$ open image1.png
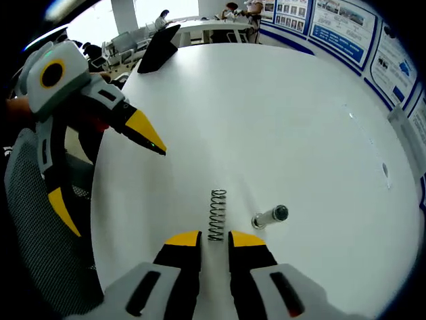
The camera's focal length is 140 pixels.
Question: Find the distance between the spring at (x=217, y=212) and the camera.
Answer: 14.1 centimeters.

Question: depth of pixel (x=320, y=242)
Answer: 11.2 centimeters.

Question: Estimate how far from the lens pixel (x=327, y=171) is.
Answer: 15.8 centimeters.

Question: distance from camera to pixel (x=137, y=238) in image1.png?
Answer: 12.6 centimeters.

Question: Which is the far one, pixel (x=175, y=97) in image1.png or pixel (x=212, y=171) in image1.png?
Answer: Pixel (x=175, y=97) in image1.png.

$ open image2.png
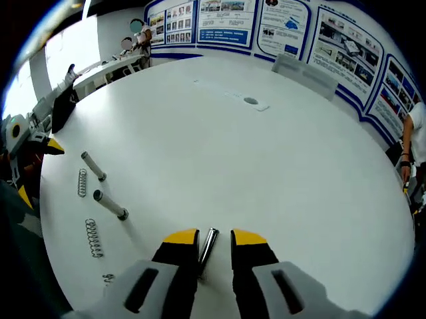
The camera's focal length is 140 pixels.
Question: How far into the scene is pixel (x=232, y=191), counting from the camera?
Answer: 17.9 centimeters.

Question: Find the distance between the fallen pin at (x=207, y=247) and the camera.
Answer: 12.9 centimeters.

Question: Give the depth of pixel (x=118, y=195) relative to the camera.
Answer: 15.9 centimeters.

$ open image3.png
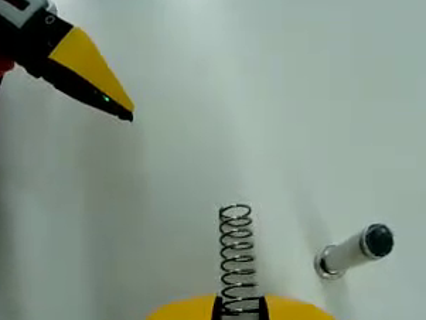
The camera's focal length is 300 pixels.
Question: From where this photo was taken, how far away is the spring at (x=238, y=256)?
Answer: 14.0 centimeters.

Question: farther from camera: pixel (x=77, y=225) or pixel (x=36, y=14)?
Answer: Pixel (x=77, y=225).

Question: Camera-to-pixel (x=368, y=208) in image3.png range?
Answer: 14.4 centimeters.

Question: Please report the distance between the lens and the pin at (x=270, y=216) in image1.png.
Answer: 8.7 centimeters.

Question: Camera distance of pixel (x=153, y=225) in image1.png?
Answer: 13.4 centimeters.

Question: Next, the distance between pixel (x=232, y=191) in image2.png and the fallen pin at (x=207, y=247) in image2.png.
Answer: 7.8 centimeters.

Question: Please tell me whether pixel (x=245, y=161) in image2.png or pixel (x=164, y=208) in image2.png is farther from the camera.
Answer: Pixel (x=245, y=161) in image2.png.

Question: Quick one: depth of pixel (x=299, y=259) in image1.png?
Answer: 10.6 centimeters.

